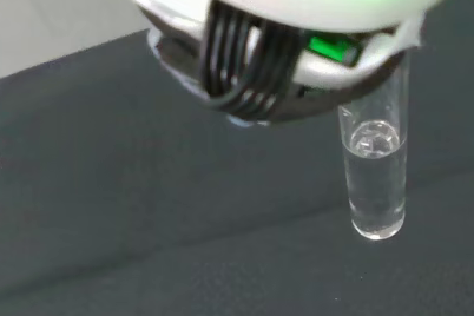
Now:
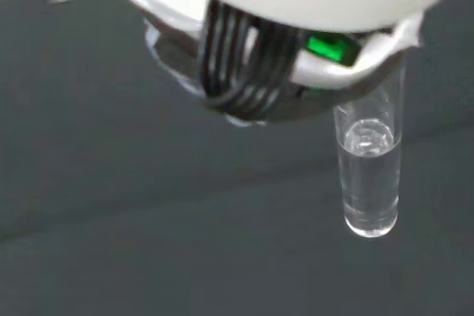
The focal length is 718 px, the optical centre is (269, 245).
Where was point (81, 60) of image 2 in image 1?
[438, 18]
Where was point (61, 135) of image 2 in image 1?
[428, 92]
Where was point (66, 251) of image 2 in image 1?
[450, 205]
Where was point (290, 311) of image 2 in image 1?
out of view
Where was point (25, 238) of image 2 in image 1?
[407, 193]
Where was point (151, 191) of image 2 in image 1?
out of view
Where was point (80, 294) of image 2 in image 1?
[472, 246]
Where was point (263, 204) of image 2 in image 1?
out of view
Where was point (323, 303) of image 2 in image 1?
out of view
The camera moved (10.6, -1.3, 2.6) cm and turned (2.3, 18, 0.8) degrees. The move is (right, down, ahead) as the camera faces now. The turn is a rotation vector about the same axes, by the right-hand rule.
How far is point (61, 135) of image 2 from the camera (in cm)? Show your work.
Same point in image 1: (428, 92)
Lens distortion: small
Corrected for the turn = (428, 92) rotated by (-2.3, -18, -0.8) degrees = (197, 124)
Shift in x = 197 - 61 = 136 px
Pixels from centre = 197 - 269 = -72 px
Depth = (focal length * move right - pixels from centre * move ahead) / shift = (718 * 10.6 - (-72) * 2.6) / 136 = (7610.8 - (-187.2)) / 136 = 7798 / 136 = 57.3 cm
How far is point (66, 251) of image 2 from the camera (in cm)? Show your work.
Same point in image 1: (450, 205)
Lens distortion: small
Corrected for the turn = (450, 205) rotated by (-2.3, -18, -0.8) degrees = (220, 234)
Shift in x = 220 - 66 = 154 px
Pixels from centre = 220 - 269 = -49 px
Depth = (focal length * move right - pixels from centre * move ahead) / shift = (718 * 10.6 - (-49) * 2.6) / 154 = (7610.8 - (-127.4)) / 154 = 7738.2 / 154 = 50.2 cm
